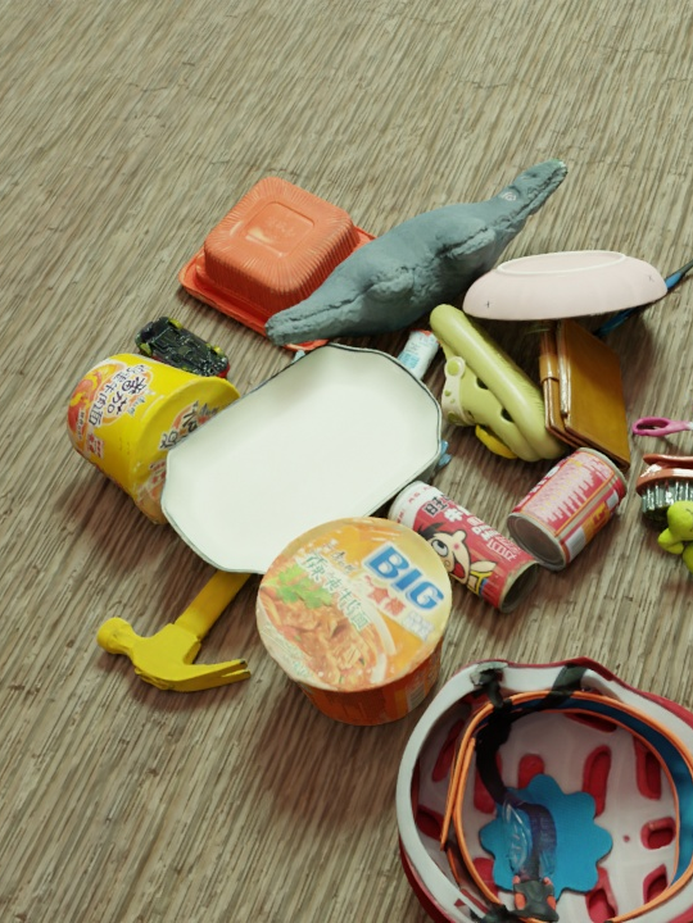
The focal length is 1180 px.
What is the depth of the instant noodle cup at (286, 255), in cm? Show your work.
Edges: (323, 199), (219, 311)
Actual size ≈ 15.7 cm
Size in pixels = sqrt((323 - 219)^2 + (311 - 199)^2) = 153 px
Depth = focal length * actual size / size in pixels = 1180 * 15.7 / 153 = 121.1 cm
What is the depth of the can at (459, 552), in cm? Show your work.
Edges: (394, 498), (523, 589)
Actual size ≈ 13.6 cm
Size in pixels = sqrt((523 - 394)^2 + (589 - 498)^2) = 158 px
Depth = focal length * actual size / size in pixels = 1180 * 13.6 / 158 = 101.6 cm
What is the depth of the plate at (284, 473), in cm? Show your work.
Edges: (180, 538), (423, 382)
Actual size ≈ 25.6 cm
Size in pixels = sqrt((423 - 180)^2 + (538 - 382)^2) = 289 px
Depth = focal length * actual size / size in pixels = 1180 * 25.6 / 289 = 104.5 cm
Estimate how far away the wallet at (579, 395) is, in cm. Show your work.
Edges: (549, 323), (625, 471)
Actual size ≈ 15.2 cm
Size in pixels = sqrt((625 - 549)^2 + (471 - 323)^2) = 166 px
Depth = focal length * actual size / size in pixels = 1180 * 15.2 / 166 = 108.0 cm
